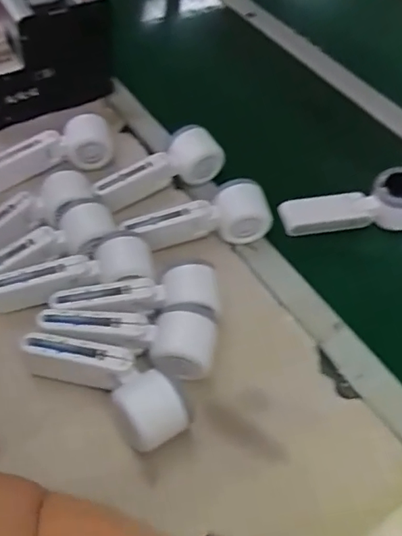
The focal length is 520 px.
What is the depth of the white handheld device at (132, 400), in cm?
47.7
